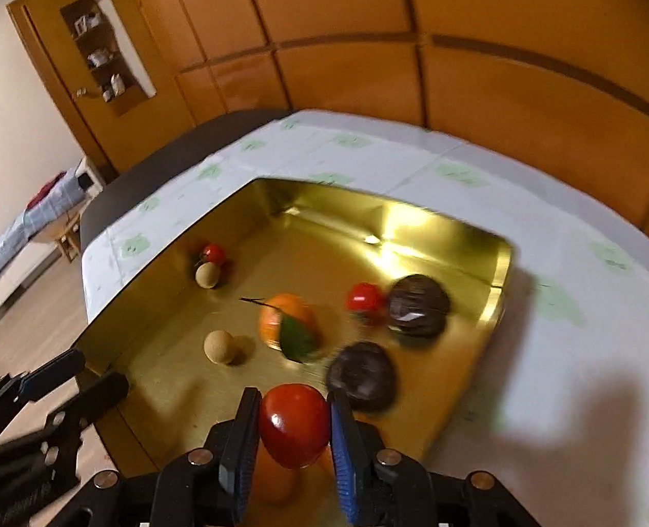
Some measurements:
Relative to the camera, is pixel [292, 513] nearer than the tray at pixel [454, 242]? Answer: yes
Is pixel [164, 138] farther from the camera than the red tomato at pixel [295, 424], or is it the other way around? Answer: pixel [164, 138]
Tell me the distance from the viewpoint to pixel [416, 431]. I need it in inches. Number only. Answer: 6.7
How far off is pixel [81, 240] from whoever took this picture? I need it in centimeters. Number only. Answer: 50.8
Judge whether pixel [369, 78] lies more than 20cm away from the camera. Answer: yes
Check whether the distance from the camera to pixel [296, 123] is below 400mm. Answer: no
